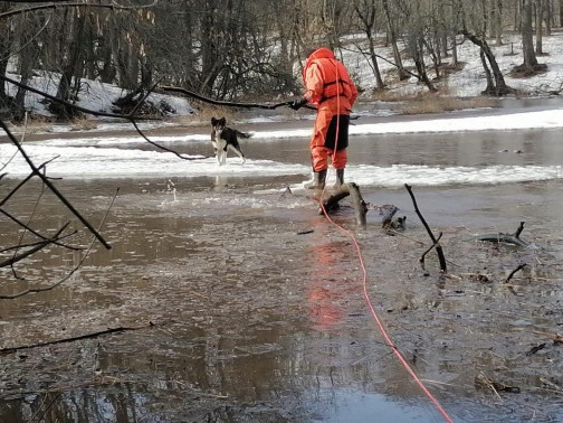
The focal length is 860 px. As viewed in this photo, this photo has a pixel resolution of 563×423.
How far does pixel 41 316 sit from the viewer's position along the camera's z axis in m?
5.12

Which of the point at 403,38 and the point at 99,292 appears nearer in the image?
the point at 99,292

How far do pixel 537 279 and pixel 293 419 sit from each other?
9.18 feet

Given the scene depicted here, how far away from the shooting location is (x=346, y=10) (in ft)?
148

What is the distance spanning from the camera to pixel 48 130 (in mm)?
26497

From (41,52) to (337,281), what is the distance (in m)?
23.1

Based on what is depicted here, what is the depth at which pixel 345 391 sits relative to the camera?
3802mm

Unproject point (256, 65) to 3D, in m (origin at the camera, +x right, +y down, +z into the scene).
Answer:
(-1.07, -6.19, 36.40)

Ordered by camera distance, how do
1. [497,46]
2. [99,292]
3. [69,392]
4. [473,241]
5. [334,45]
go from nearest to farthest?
[69,392] → [99,292] → [473,241] → [334,45] → [497,46]

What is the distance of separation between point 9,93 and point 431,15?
23.2 meters

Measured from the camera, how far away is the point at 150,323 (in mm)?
4811

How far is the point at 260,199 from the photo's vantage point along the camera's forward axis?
1013 centimetres

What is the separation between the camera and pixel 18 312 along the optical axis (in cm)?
521

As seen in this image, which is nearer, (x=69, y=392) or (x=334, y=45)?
(x=69, y=392)

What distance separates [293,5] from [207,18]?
4035 millimetres

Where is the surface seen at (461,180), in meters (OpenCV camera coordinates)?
(2.38, -0.41, 11.33)

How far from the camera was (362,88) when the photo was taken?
1997 inches

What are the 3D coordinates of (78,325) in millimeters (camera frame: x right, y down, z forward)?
(-1160, 649, 4903)

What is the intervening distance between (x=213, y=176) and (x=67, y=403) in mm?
9552

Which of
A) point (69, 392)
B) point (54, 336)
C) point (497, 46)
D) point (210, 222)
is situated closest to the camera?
point (69, 392)

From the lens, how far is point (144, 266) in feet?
21.2

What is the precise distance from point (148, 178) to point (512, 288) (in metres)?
8.38

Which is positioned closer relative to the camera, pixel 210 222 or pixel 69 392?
pixel 69 392
